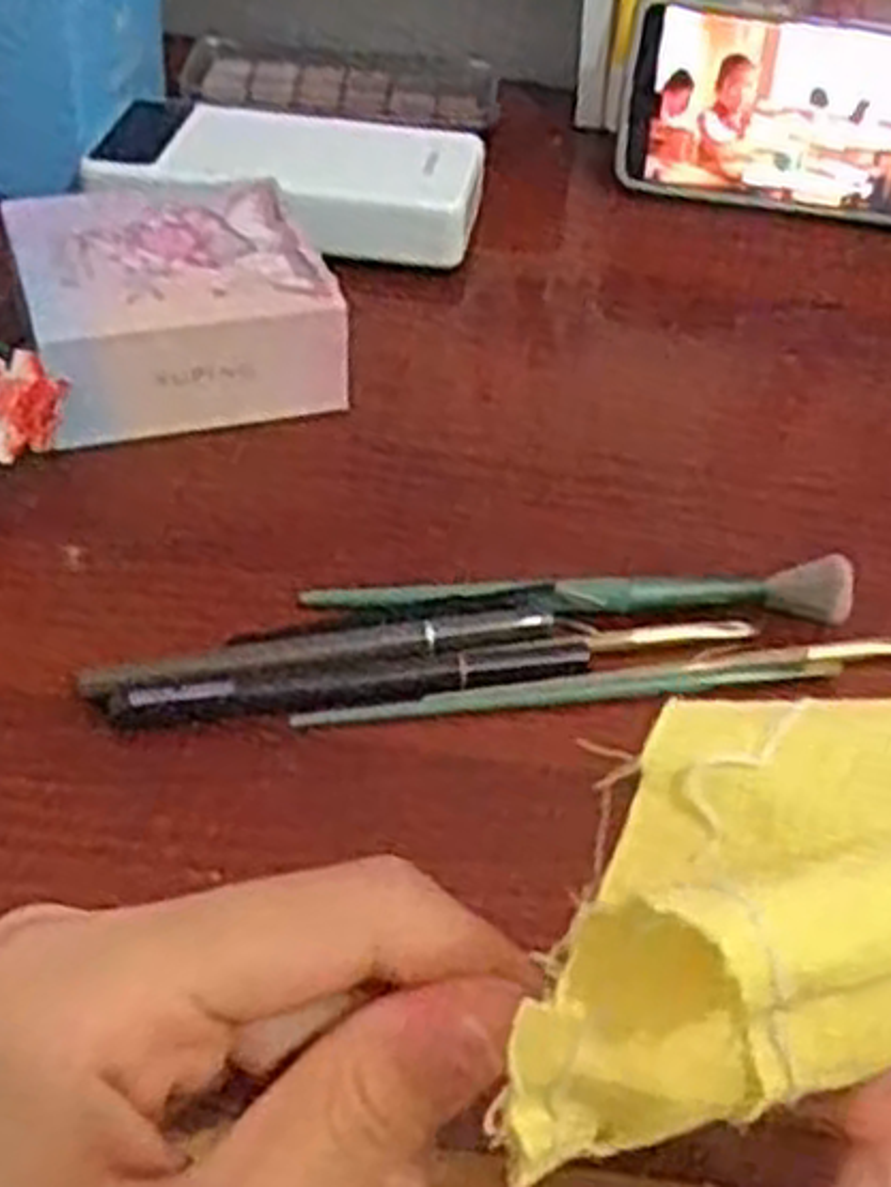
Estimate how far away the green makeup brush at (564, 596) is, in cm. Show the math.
Opposite edges: (296, 596), (853, 596)
True size across the view ≈ 15.9 cm
Size in pixels = 853 - 296 = 557 px
Focal length ≈ 1500 px
Depth = focal length · true size / size in pixels = 1500 · 15.9 / 557 = 42.8 cm
